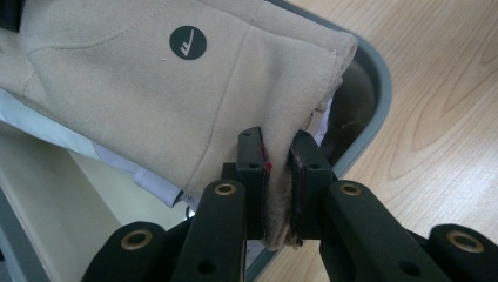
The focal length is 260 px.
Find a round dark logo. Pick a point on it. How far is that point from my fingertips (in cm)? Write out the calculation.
Where the fingertips would meet: pixel (270, 158), depth ≈ 11.4 cm
Round dark logo: pixel (187, 39), depth ≈ 12.9 cm
Ahead = object depth - fingertip depth = 12.9 - 11.4 = 1.5 cm
Right of the fingertips ≈ -4.1 cm
Down from the fingertips ≈ -5.9 cm
Total distance = sqrt(ahead^2 + right^2 + down^2) = sqrt(1.5^2 + (-4.1)^2 + (-5.9)^2) = 7.3 cm
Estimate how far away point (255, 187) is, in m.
0.08
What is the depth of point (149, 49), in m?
0.13
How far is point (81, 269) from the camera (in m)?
0.14
